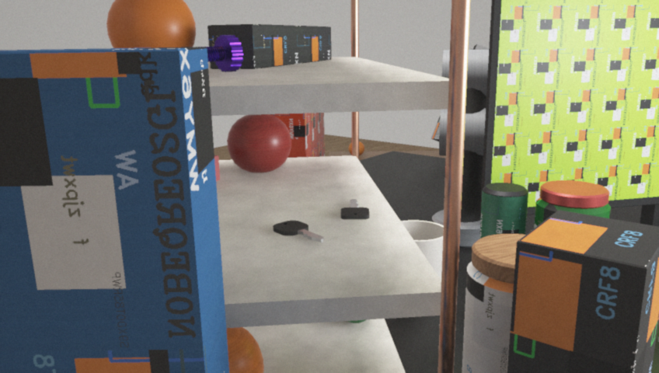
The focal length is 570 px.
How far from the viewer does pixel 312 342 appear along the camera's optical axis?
56.6 centimetres

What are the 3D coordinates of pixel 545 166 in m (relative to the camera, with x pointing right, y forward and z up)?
(0.287, 0.752, 0.026)

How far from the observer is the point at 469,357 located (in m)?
0.448

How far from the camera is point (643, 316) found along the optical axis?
0.296 m

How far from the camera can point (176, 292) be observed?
0.801 feet

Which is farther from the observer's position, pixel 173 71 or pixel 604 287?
pixel 604 287

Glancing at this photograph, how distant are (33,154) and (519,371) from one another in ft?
0.938

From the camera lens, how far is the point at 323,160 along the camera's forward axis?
2.499 ft

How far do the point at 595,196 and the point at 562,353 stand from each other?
34.4cm

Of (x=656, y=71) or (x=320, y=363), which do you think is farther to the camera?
(x=656, y=71)

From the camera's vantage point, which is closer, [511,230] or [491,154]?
[511,230]

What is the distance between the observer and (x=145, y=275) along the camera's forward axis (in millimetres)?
242

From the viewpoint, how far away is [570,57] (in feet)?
2.361

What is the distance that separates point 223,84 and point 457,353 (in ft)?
1.252

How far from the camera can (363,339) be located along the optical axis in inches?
22.44

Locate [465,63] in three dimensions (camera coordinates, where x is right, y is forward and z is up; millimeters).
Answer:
(78, 325, 71)

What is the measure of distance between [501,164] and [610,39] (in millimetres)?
210
